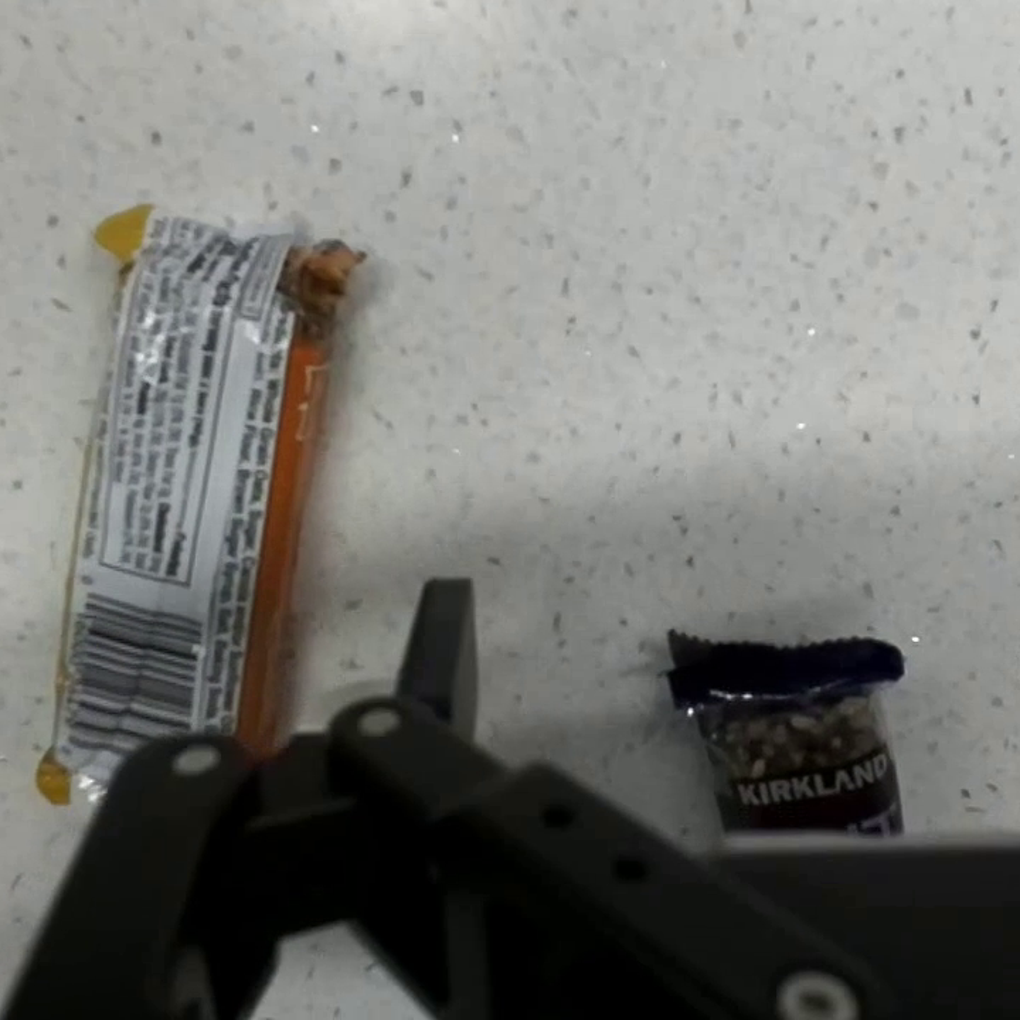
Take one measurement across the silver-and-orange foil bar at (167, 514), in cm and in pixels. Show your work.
Actual size ≈ 3.9 cm
Endpoints: (81, 501), (296, 535)
Size in the image = √((296 − 81)² + (535 − 501)²) = 218 px
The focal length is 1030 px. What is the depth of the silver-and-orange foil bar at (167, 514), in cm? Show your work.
Depth = focal length × actual size ÷ size in the image = 1030 × 3.9 ÷ 218 = 18.4 cm
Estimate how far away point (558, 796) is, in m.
0.092
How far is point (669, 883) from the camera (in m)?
0.081
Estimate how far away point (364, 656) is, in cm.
22.0
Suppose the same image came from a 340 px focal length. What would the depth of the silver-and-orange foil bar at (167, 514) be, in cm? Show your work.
Depth = focal length × actual size ÷ size in the image = 340 × 3.9 ÷ 218 = 6.1 cm
